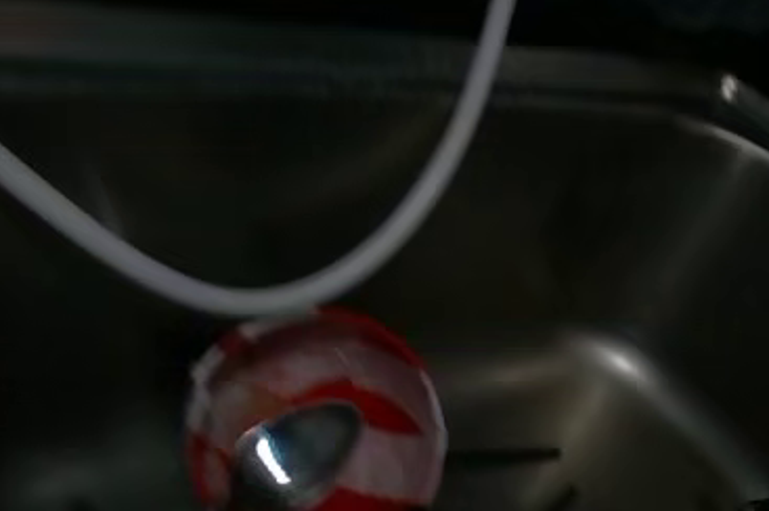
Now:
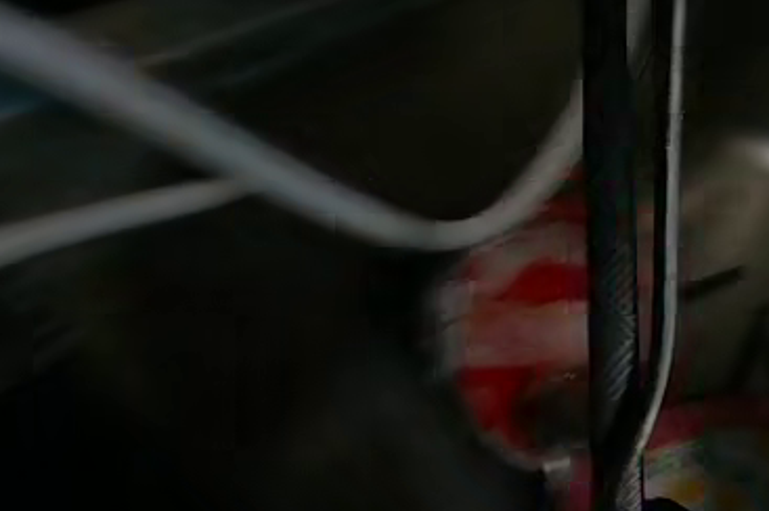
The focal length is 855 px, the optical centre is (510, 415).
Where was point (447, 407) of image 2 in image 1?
[192, 487]
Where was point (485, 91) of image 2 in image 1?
[279, 186]
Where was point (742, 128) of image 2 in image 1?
[585, 328]
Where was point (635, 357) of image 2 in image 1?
moved
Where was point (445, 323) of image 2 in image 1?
[216, 407]
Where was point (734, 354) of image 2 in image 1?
out of view
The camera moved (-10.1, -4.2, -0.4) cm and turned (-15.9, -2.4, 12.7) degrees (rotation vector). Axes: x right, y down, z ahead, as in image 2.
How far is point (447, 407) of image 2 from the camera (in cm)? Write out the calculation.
Same point in image 1: (192, 487)
Lens distortion: small
Corrected for the turn = (192, 487) rotated by (15.9, 2.4, -12.7) degrees = (228, 315)
Shift in x = 228 - 447 = -219 px
Pixels from centre = 228 - 510 = -282 px
Depth = (focal length · move right - pixels from centre · move ahead) / shift = (855 · (-10.1) - (-282) · (-0.4)) / (-219) = (-8635.5 - 112.8) / (-219) = -8748.3 / (-219) = 39.9 cm
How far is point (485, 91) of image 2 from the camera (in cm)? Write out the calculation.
Same point in image 1: (279, 186)
Lens distortion: small
Corrected for the turn = (279, 186) rotated by (15.9, 2.4, -12.7) degrees = (216, -27)
Shift in x = 216 - 485 = -269 px
Pixels from centre = 216 - 510 = -294 px
Depth = (focal length · move right - pixels from centre · move ahead) / shift = (855 · (-10.1) - (-294) · (-0.4)) / (-269) = (-8635.5 - 117.6) / (-269) = -8753.1 / (-269) = 32.5 cm
